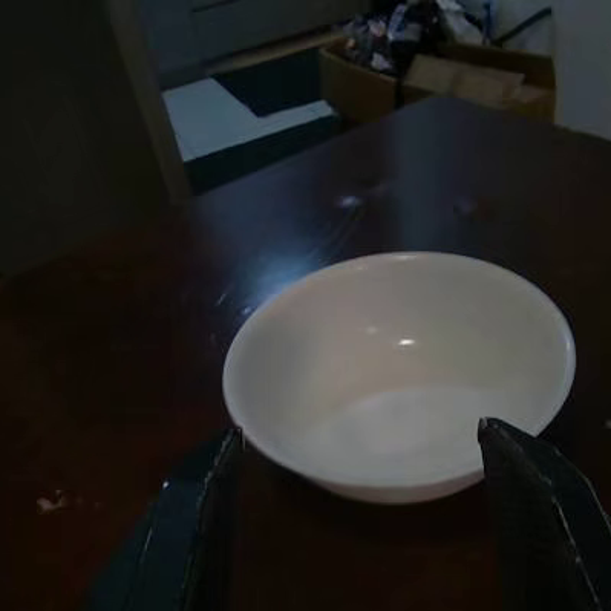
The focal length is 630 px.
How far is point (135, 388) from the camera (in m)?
0.366
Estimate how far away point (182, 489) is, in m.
0.086
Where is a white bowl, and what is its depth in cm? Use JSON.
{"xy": [362, 375], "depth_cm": 32.8}
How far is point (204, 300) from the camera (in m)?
0.421
